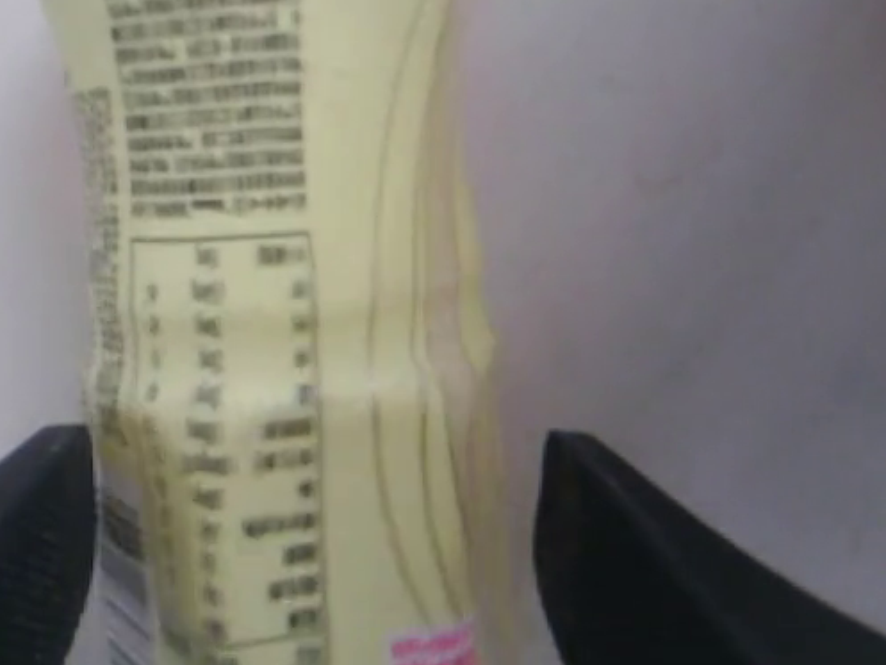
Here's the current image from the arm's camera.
- the bottle offset left or right: 0.3 cm to the left
